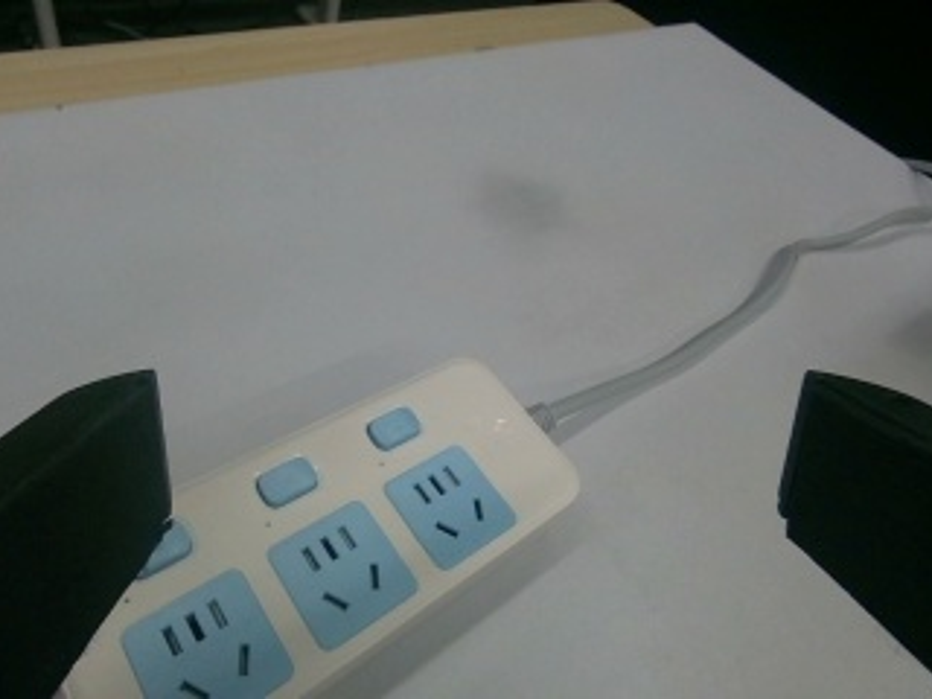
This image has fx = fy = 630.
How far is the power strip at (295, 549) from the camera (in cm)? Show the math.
Real span ≈ 6.8 cm
Opposite edges: (235, 468), (370, 650)
Apparent span = √((370 − 235)² + (650 − 468)²) = 227 px
Distance from the camera = focal length × real span / apparent span = 630 × 6.8 / 227 = 18.9 cm
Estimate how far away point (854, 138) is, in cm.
52.9
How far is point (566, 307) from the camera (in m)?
0.325
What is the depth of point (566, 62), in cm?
49.9
